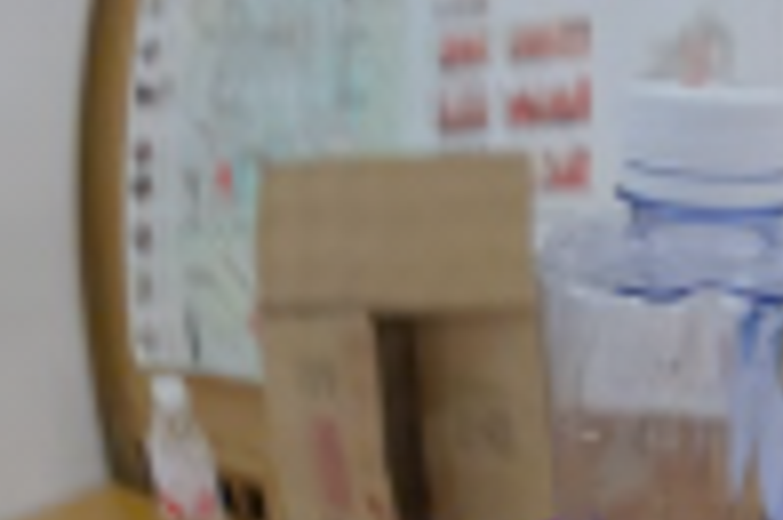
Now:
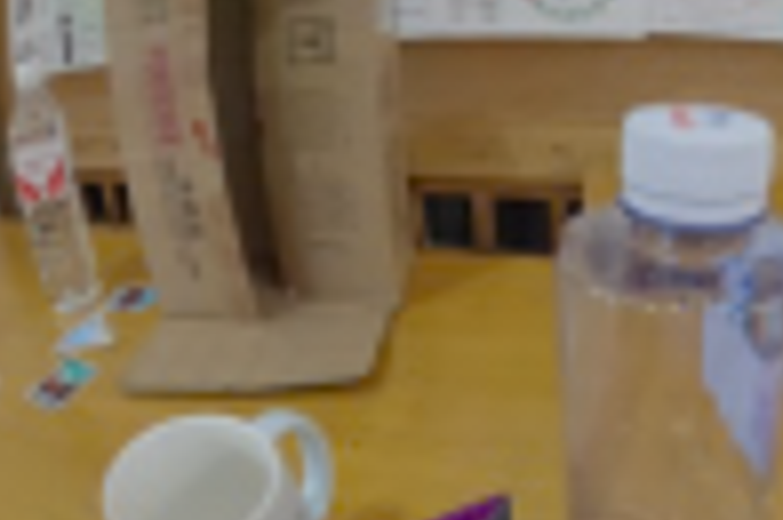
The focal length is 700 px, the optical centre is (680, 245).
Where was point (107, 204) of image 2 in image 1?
[239, 501]
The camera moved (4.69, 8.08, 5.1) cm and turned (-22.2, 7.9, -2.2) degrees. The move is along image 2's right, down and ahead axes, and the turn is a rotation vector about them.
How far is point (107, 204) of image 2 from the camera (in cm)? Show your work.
Match in image 1: (239, 501)
Lens distortion: too large to triangulate
Depth ≈ 66.4 cm
